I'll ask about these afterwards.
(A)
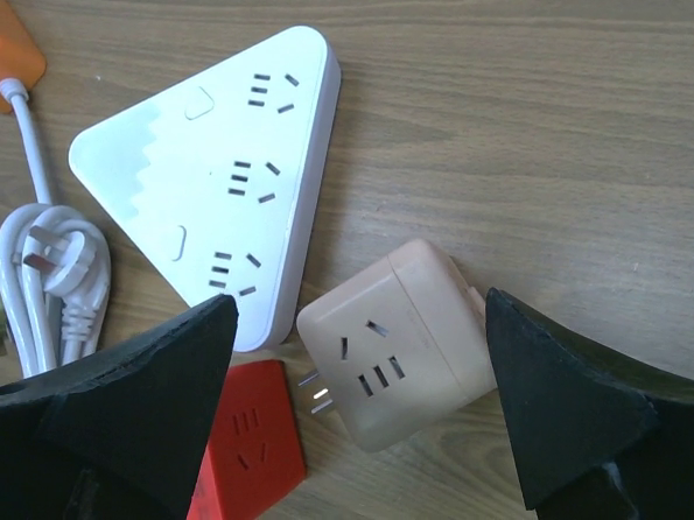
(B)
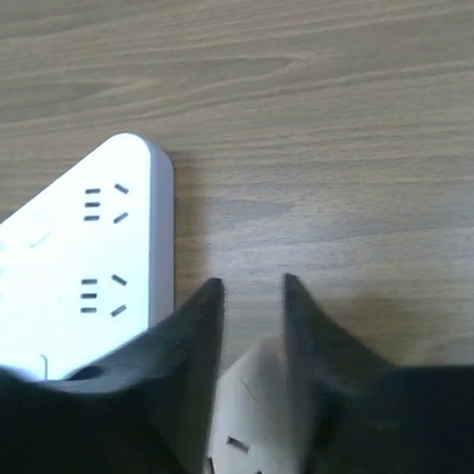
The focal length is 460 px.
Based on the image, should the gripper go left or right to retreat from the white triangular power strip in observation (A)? right
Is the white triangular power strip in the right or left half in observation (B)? left
